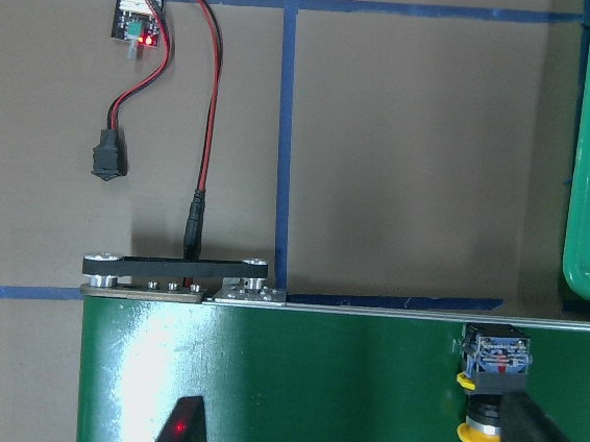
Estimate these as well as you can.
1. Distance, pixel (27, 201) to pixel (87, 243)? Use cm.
5.6
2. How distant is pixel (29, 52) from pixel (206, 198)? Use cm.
17.7
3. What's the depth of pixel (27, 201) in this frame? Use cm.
38.9
